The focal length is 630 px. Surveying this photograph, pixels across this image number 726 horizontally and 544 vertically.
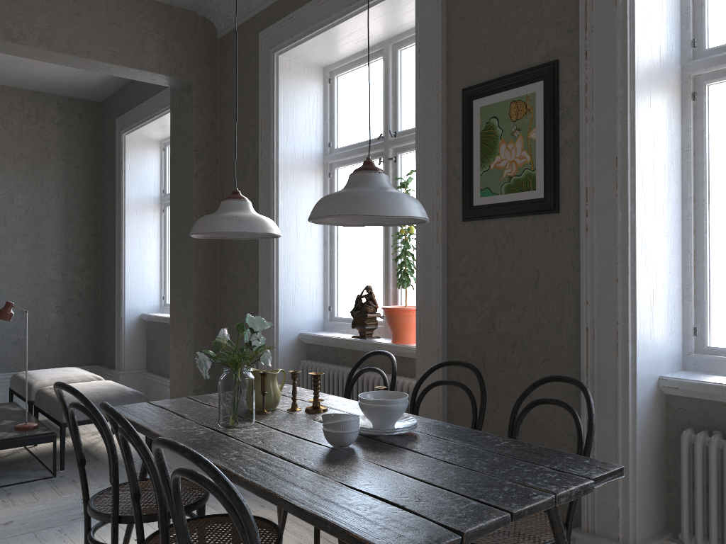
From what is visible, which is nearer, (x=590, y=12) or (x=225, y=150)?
(x=590, y=12)

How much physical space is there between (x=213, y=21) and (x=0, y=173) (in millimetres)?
3324

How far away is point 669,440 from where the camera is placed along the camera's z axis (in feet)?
7.87

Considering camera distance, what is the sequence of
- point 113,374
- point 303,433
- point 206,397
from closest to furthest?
point 303,433 < point 206,397 < point 113,374

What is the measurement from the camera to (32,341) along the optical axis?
6.73 metres

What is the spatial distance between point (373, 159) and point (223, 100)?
4.94 ft

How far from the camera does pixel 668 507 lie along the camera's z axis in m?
2.40

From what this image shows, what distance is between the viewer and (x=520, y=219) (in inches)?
105

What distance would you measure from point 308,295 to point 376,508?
2917mm

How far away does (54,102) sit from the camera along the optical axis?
689 cm

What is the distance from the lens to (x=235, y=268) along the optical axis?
4661mm

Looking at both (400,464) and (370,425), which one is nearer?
(400,464)

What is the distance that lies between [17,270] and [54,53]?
11.0 feet

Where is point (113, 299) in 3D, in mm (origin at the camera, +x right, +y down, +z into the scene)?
(-3014, 305, 6831)

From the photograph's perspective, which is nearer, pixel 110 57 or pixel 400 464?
pixel 400 464

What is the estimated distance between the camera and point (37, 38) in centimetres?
407

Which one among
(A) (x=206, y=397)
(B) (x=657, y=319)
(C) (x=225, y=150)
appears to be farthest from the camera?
(C) (x=225, y=150)

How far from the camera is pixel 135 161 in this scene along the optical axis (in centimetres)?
660

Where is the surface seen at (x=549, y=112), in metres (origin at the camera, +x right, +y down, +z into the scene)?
(0.65, -0.64, 2.54)

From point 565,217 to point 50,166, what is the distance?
6.27 m

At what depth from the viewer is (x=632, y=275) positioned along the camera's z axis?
7.50ft

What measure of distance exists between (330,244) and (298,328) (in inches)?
24.8

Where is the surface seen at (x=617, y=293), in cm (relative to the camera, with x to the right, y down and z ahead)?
(83, 8, 230)
